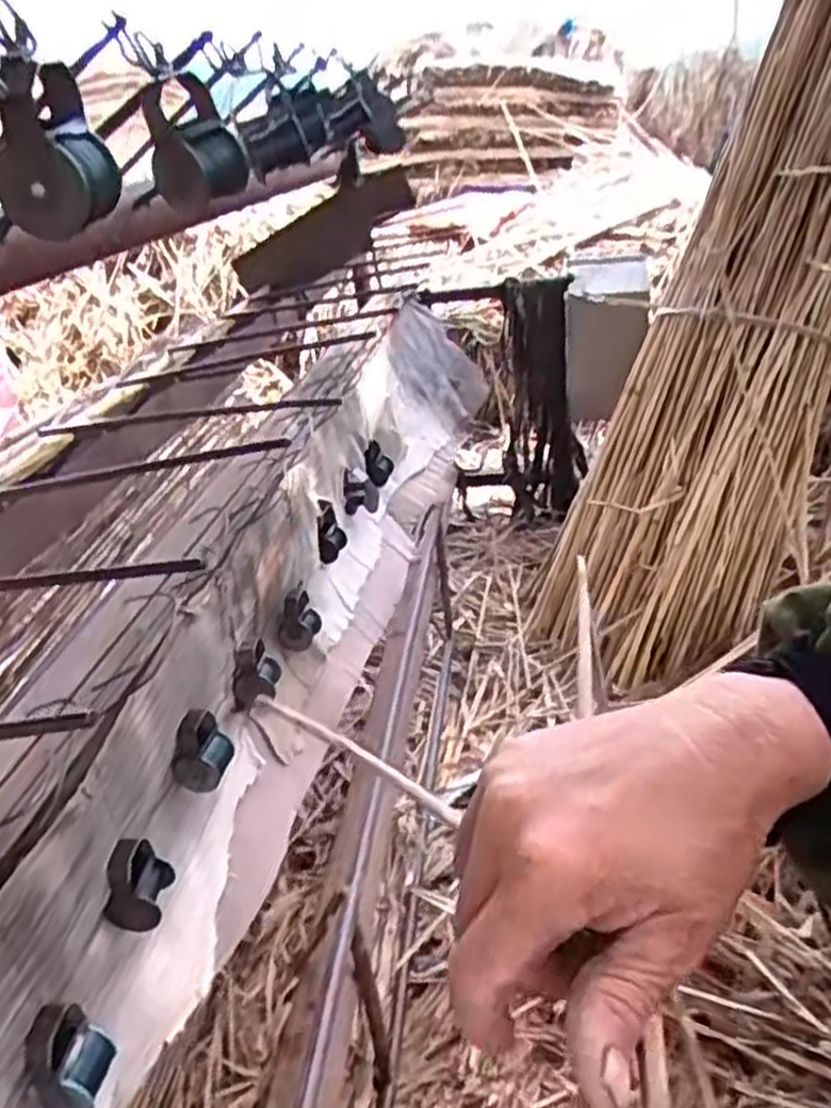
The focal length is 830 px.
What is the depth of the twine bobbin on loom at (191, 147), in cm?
52.0
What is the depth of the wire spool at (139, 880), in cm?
68.8
